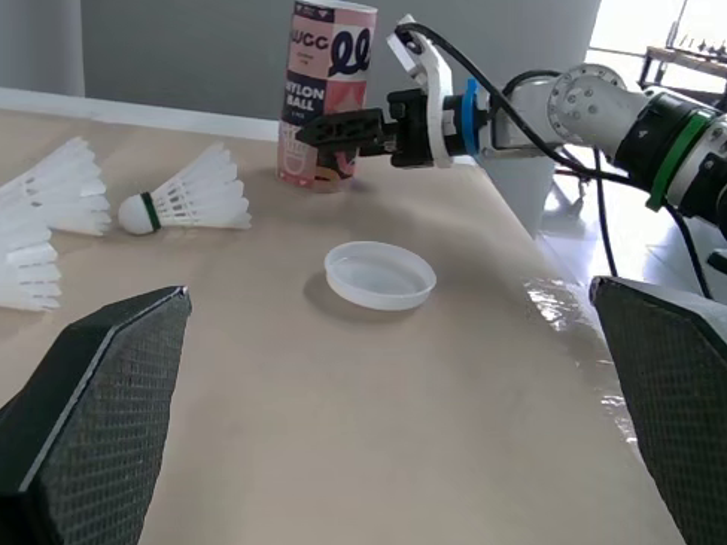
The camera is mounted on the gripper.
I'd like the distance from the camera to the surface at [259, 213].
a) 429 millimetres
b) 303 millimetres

a

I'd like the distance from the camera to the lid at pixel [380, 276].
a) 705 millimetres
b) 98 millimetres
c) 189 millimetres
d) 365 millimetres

d

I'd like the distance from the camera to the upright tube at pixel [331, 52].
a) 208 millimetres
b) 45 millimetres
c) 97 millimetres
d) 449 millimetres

d

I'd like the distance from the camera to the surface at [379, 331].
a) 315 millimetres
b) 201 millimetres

a

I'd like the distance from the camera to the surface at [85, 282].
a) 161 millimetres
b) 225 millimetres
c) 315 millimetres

c

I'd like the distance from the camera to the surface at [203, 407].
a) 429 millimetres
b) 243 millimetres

b

